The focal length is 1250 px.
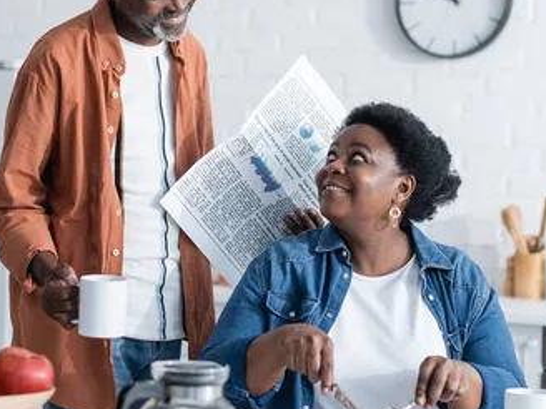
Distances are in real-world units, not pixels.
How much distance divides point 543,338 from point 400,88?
1.13m

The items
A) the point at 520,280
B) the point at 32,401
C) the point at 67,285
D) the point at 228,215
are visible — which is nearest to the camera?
the point at 32,401

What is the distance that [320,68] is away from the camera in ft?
14.4

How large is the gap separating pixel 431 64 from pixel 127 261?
7.38 ft

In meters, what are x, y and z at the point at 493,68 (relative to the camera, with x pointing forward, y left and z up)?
(4.21, -0.74, 0.46)

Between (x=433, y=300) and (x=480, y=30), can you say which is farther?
(x=480, y=30)

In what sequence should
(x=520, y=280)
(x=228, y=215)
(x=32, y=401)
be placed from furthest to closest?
(x=520, y=280), (x=228, y=215), (x=32, y=401)

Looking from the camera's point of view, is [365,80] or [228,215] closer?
[228,215]

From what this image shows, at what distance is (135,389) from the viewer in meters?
1.51

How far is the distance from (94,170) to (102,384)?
383mm

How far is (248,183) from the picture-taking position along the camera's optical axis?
247cm

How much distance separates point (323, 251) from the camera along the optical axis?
2254mm

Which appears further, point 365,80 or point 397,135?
point 365,80

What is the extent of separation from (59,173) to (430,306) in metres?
0.71

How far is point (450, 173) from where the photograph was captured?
2.44 metres

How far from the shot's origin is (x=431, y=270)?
224 cm

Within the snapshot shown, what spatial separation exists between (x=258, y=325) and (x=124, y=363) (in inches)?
10.8

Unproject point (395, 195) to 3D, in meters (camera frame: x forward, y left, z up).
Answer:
(2.32, -0.23, 0.02)

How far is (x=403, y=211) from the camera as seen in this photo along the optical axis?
93.7 inches

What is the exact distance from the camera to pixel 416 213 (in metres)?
2.42

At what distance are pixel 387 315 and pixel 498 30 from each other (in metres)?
2.18

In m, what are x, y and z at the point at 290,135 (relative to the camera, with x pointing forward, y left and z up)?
(2.55, -0.04, 0.14)

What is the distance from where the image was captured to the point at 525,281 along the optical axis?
4.00m
